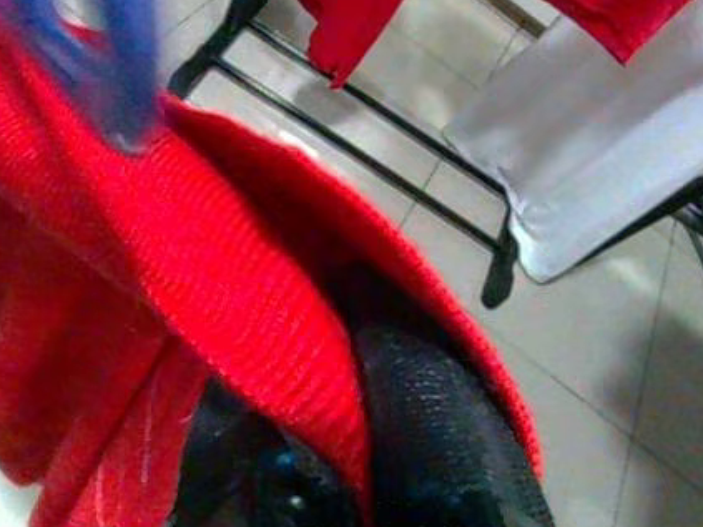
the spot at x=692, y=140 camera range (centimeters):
94.6
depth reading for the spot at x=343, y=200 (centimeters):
6.8
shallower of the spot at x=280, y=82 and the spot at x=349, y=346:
spot at x=349, y=346
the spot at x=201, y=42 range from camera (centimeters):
116.1
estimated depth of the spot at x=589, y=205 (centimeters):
108.0
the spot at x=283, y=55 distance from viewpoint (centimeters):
121.9
